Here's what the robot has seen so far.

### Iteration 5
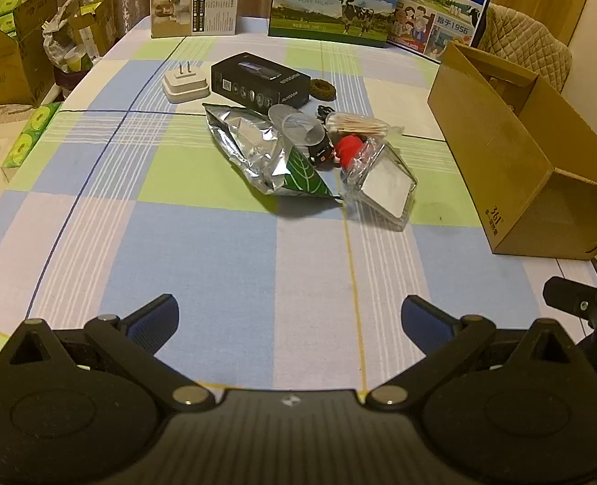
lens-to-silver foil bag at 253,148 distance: 34.7 cm
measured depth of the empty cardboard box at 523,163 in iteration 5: 29.0 cm
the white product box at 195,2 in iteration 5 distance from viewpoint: 52.6 cm

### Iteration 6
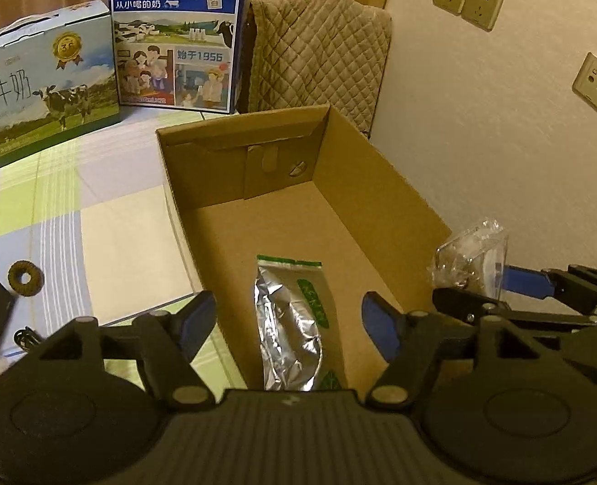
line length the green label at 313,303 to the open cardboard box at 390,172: 15.3 cm
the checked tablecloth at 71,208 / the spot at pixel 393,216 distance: 40.4 cm
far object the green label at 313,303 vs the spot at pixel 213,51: the spot at pixel 213,51
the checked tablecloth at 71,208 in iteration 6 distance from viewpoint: 37.9 cm
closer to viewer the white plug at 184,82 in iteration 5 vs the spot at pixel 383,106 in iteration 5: the white plug at 184,82 in iteration 5
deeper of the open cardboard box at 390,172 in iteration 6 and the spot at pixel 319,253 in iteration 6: the spot at pixel 319,253 in iteration 6
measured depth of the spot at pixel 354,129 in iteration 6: 36.3 cm
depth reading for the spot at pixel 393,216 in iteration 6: 35.1 cm
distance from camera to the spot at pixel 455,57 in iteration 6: 62.6 cm
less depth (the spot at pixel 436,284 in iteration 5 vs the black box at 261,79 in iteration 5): the spot at pixel 436,284 in iteration 5
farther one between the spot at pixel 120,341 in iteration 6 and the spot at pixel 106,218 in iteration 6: the spot at pixel 106,218 in iteration 6
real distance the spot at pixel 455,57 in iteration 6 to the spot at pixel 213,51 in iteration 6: 53.3 cm
